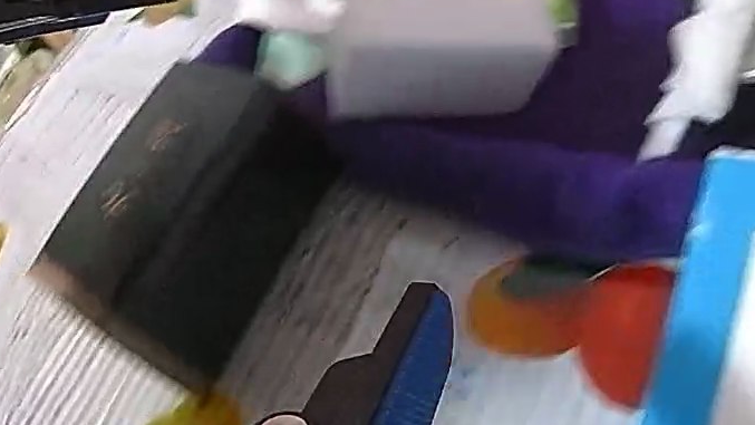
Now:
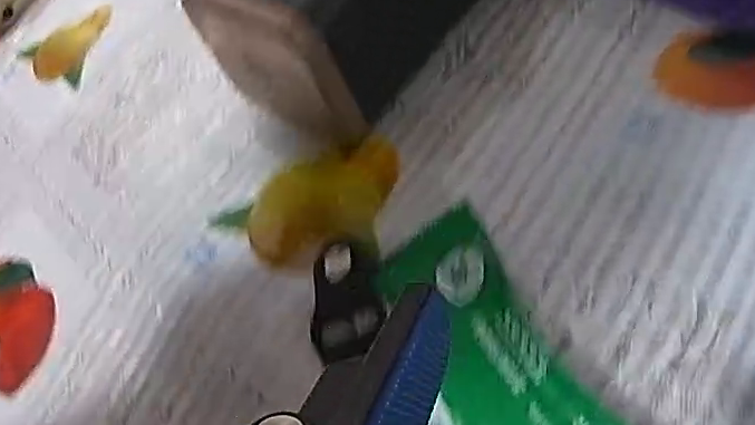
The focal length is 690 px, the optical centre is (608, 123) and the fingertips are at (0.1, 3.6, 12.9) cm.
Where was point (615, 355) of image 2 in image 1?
out of view
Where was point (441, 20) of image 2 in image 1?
[269, 257]
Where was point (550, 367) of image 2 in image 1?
out of view
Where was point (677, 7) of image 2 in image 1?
[492, 227]
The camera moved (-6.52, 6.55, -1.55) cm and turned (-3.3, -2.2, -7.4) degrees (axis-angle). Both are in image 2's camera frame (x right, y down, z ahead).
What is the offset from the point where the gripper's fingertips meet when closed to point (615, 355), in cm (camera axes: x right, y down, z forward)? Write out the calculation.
In image 1: out of view, so can't triangulate
Estimated depth: about 18.9 cm
Right of the camera: about 0.2 cm
Down from the camera: about 6.6 cm
From the fingertips = (right, down, depth) - fingertips = (0.2, 6.6, 18.9) - (0.1, 3.6, 12.9) = (0.1, 3.0, 6.0) cm
Between the fingers? no
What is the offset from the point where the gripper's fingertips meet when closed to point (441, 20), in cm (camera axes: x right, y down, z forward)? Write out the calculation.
In image 1: (269, 257)
Lens distortion: too large to triangulate
Estimated depth: about 26.6 cm
Right of the camera: about -6.7 cm
Down from the camera: about -4.1 cm
From the fingertips = (right, down, depth) - fingertips = (-6.7, -4.1, 26.6) - (0.1, 3.6, 12.9) = (-6.8, -7.7, 13.7) cm
Between the fingers? no
